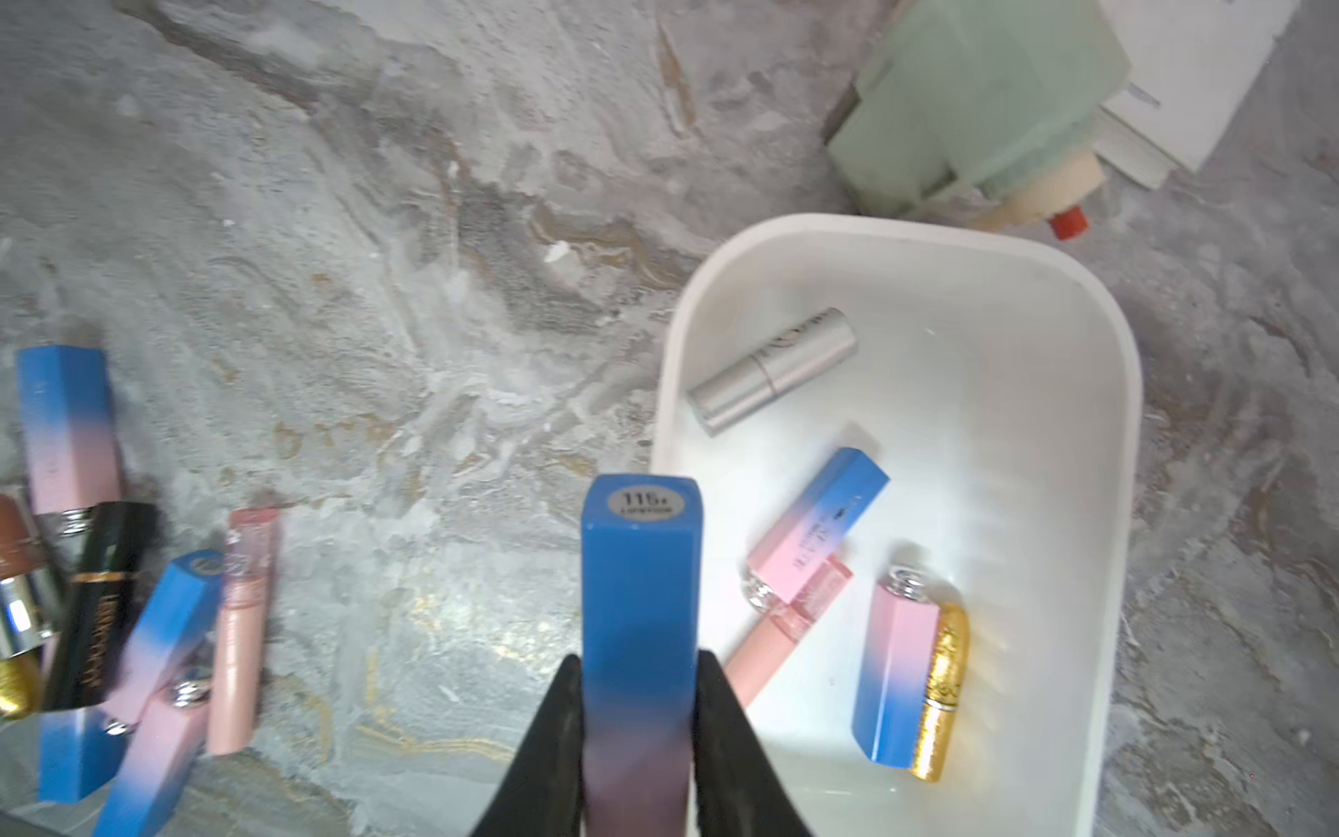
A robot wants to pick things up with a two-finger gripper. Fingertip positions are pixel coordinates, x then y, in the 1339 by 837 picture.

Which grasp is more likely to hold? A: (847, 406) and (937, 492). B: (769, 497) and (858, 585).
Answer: B

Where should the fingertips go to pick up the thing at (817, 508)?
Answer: [[746, 522], [842, 605]]

